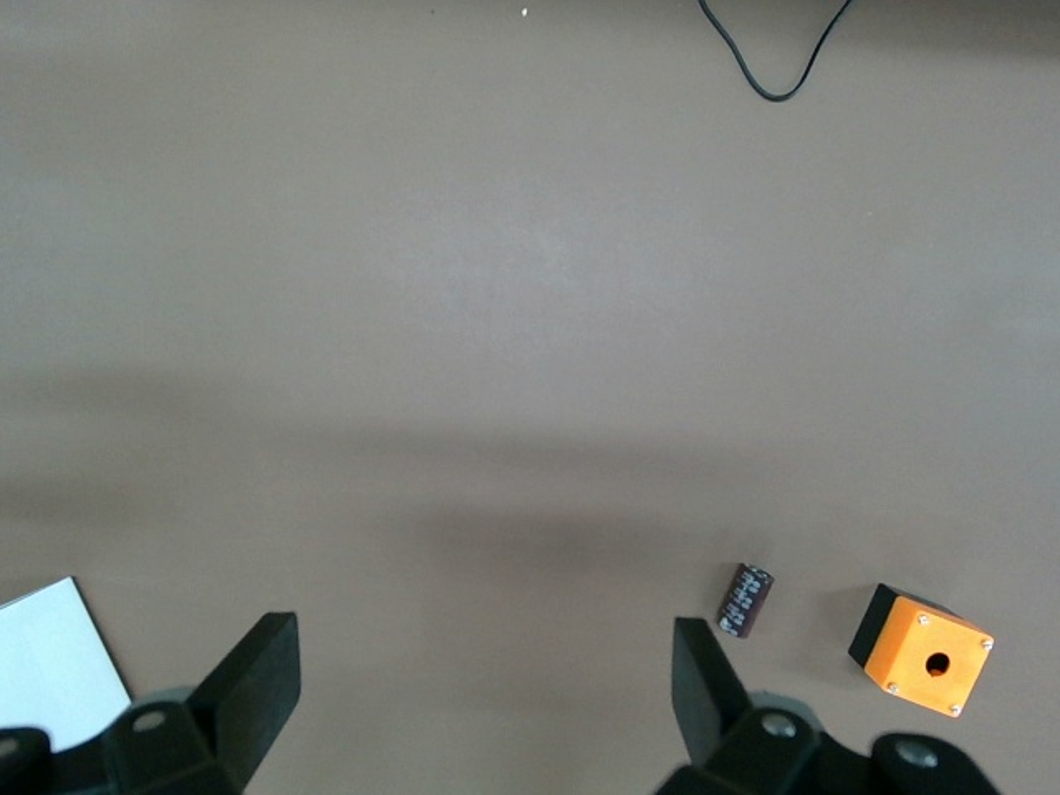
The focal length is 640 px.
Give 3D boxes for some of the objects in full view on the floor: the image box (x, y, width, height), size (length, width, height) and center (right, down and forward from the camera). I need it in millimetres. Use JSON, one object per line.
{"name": "orange and black box", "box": [848, 585, 146, 132], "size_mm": [84, 84, 61], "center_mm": [347, 221, 571]}

